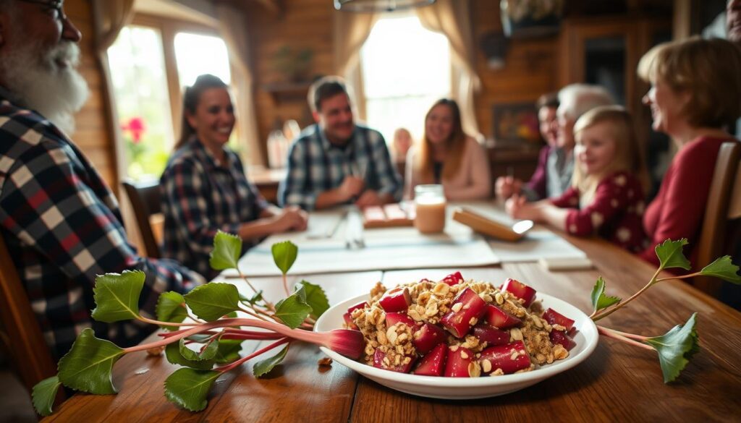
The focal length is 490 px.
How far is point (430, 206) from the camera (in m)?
1.486
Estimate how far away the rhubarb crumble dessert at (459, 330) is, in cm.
56.3
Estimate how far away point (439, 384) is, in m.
0.510
